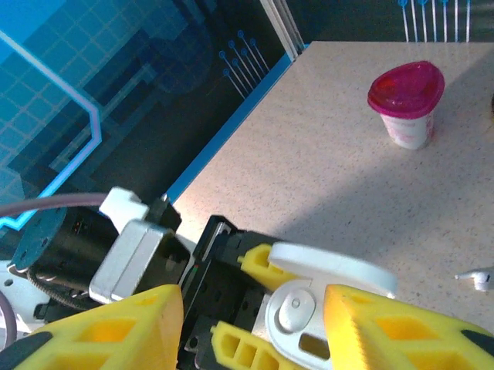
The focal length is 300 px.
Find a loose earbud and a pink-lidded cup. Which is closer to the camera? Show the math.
Loose earbud: pixel (476, 278), depth ≈ 33.8 cm
Pink-lidded cup: pixel (405, 104), depth ≈ 40.5 cm
Depths: 33.8 < 40.5
Answer: loose earbud
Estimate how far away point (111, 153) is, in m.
0.67
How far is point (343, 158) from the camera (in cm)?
54.1
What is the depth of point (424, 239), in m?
0.40
